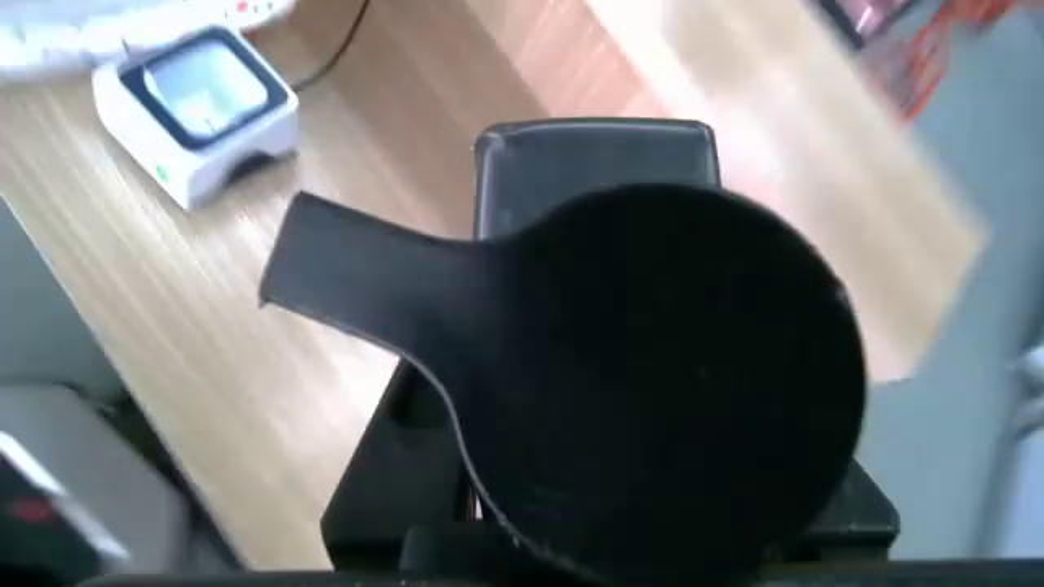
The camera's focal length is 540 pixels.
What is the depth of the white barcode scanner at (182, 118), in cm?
40.5
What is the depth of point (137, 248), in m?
0.39
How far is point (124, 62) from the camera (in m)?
0.37
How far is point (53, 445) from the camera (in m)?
0.71
